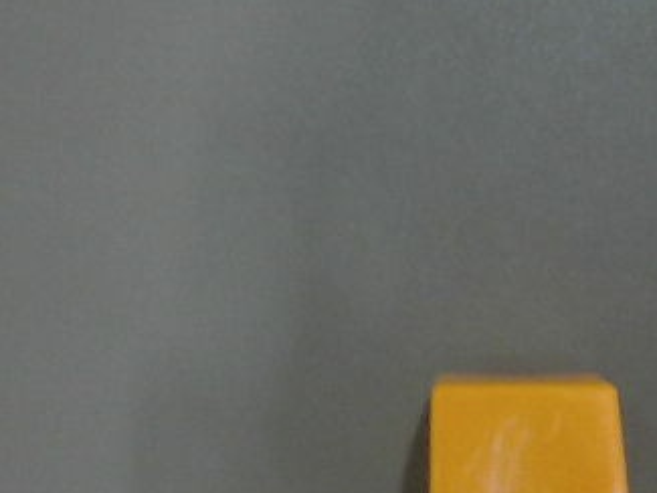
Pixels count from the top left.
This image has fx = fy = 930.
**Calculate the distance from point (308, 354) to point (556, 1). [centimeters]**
about 8.7 centimetres

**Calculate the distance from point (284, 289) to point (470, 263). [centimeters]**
about 3.7 centimetres

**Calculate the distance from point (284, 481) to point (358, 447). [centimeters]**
about 1.6 centimetres

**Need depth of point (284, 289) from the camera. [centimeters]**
about 18.8 centimetres

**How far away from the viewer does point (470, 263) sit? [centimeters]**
about 18.3 centimetres

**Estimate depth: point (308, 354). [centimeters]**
about 18.7 centimetres

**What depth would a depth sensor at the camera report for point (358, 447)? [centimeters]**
about 18.5 centimetres

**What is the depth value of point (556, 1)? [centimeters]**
about 18.3 centimetres

